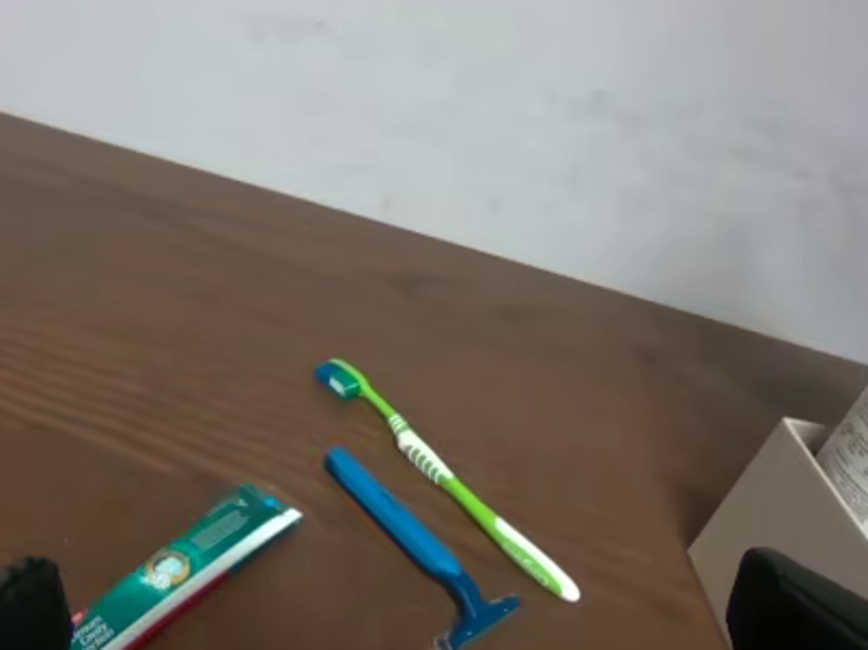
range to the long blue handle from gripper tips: 8.4 inches
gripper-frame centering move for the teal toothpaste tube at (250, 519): 2.2 inches left and 5.0 inches down
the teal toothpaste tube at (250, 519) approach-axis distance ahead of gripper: 6.4 inches
